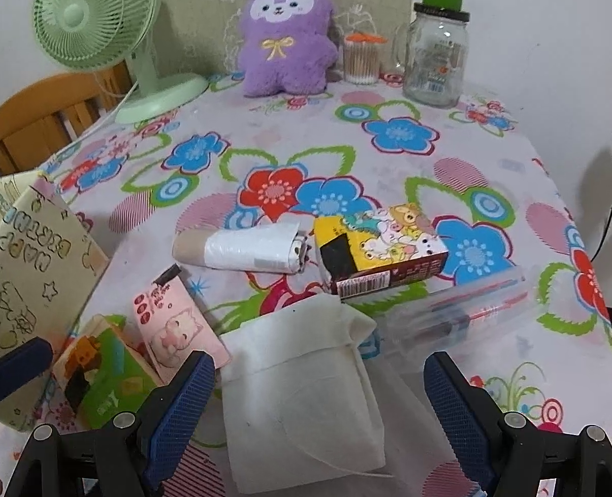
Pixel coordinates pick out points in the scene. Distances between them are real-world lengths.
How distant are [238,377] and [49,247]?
5.96 inches

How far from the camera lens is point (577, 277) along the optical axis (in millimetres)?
176

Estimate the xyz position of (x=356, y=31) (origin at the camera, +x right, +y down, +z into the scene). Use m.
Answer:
(0.079, -0.362, 0.423)

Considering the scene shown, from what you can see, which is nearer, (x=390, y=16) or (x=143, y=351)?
(x=143, y=351)

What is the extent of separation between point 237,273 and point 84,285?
0.398 feet

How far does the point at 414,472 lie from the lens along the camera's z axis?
0.114m

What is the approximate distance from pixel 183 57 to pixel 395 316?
24.14 inches

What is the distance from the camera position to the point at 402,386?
0.145 metres

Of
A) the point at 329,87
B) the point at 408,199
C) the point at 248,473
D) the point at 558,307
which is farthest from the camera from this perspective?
the point at 329,87

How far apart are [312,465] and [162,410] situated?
71 millimetres

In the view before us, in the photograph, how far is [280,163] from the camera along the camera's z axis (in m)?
0.282

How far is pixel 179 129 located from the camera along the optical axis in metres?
0.365

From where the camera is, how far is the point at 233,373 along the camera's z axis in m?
0.143

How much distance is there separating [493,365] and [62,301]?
280 mm

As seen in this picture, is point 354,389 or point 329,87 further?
point 329,87

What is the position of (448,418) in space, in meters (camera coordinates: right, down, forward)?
(0.046, 0.054, 0.082)

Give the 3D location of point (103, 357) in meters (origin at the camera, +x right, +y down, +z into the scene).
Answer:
(-0.112, 0.057, 0.138)

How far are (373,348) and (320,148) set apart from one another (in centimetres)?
20.4

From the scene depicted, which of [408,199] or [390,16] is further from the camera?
[390,16]

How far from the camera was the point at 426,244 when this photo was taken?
0.565 feet

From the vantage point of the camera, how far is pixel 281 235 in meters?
0.191

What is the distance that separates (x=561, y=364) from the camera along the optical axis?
0.448 feet

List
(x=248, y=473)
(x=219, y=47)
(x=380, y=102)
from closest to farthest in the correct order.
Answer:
(x=248, y=473) < (x=380, y=102) < (x=219, y=47)
